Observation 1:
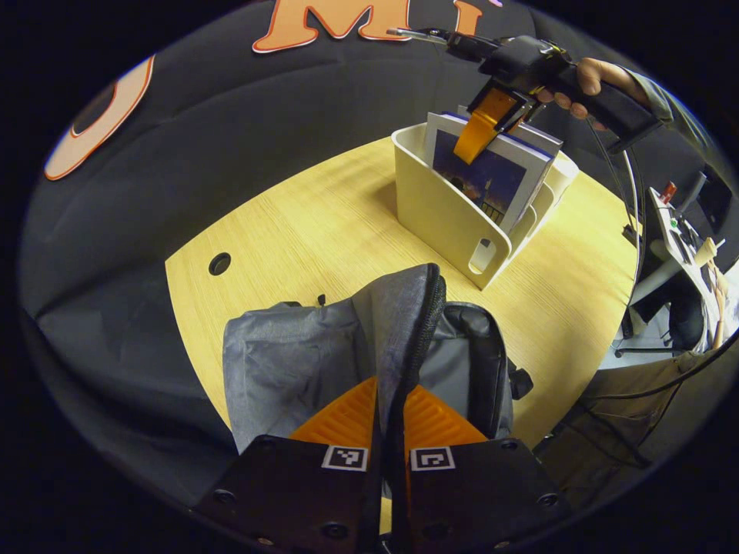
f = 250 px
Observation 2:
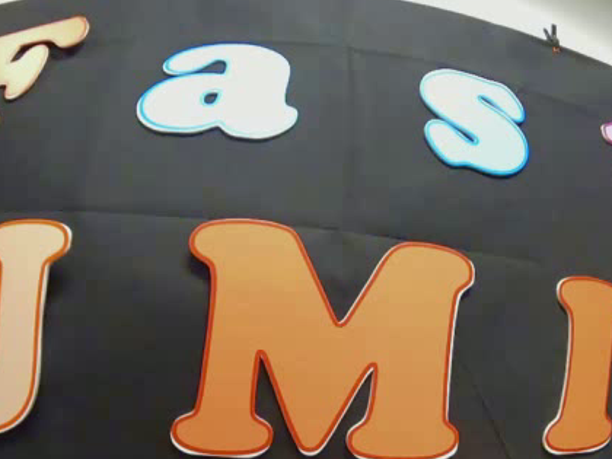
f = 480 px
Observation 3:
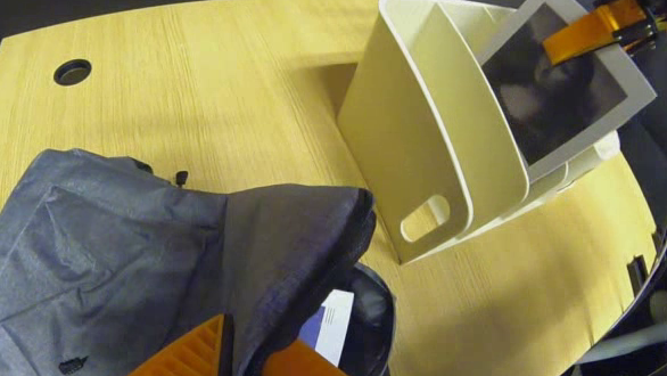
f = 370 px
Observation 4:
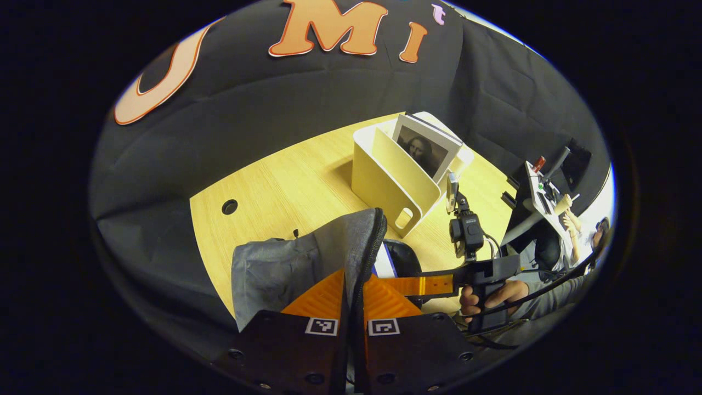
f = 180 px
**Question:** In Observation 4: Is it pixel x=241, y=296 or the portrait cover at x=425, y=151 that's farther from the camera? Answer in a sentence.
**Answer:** Depth comparison of pixel x=241, y=296 and the portrait cover at x=425, y=151: the farther is the portrait cover at x=425, y=151.

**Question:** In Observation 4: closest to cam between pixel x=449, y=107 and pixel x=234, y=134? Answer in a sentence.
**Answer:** Between pixel x=449, y=107 and pixel x=234, y=134, the one that comes first in depth is pixel x=234, y=134.

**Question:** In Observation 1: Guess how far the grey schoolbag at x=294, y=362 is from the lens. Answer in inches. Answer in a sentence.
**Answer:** The photo places the grey schoolbag at x=294, y=362 at a depth of 11.9 inches.

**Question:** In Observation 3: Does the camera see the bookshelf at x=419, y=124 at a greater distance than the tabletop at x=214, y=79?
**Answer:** no

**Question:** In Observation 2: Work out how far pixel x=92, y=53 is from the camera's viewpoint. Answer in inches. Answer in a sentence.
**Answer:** Measured from the camera, pixel x=92, y=53 is 27.3 inches away.

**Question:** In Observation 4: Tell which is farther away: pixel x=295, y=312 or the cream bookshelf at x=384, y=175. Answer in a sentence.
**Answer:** Between pixel x=295, y=312 and the cream bookshelf at x=384, y=175, the object deeper in the scene is the cream bookshelf at x=384, y=175.

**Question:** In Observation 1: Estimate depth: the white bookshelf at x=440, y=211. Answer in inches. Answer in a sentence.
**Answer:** The z-distance from the camera to the white bookshelf at x=440, y=211 is 12.7 inches.

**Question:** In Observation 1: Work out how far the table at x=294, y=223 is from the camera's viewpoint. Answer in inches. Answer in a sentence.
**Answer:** The distance between the lens and the table at x=294, y=223 is 18.4 inches.

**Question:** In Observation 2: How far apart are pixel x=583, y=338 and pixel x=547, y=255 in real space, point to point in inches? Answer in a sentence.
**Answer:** The distance of pixel x=583, y=338 from pixel x=547, y=255 is about 6.0 inches.

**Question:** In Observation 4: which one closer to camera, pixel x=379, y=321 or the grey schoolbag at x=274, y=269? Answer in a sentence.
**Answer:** Between pixel x=379, y=321 and the grey schoolbag at x=274, y=269, the one more in the foreground is pixel x=379, y=321.

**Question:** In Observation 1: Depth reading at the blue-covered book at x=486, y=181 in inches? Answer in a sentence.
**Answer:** The distance from the camera to the blue-covered book at x=486, y=181 is 9.8 inches.

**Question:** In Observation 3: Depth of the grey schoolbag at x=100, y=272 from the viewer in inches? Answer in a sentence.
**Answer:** The z-distance from the camera to the grey schoolbag at x=100, y=272 is 10.4 inches.

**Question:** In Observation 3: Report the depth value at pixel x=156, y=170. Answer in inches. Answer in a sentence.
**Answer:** The distance from the camera to pixel x=156, y=170 is 14.1 inches.

